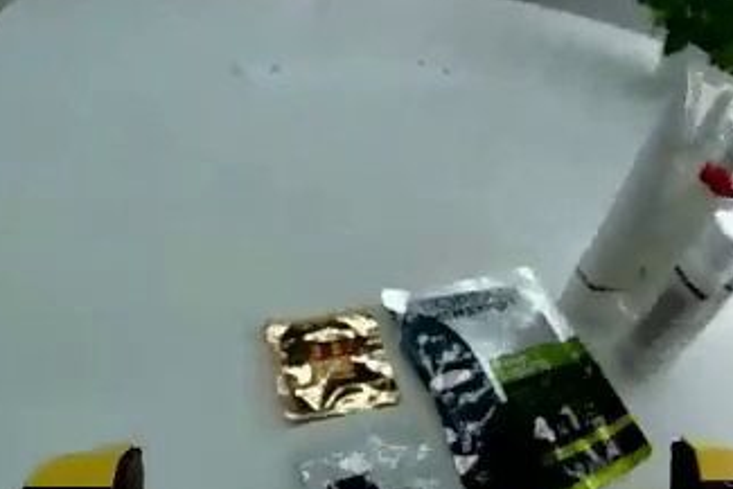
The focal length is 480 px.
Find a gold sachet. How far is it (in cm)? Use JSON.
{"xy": [328, 363], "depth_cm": 24.9}
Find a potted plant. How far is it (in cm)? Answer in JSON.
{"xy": [725, 10], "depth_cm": 68.3}
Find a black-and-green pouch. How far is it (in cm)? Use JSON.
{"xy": [526, 404], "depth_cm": 25.0}
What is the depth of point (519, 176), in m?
0.438
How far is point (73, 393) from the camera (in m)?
0.199
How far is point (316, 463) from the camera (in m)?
0.208
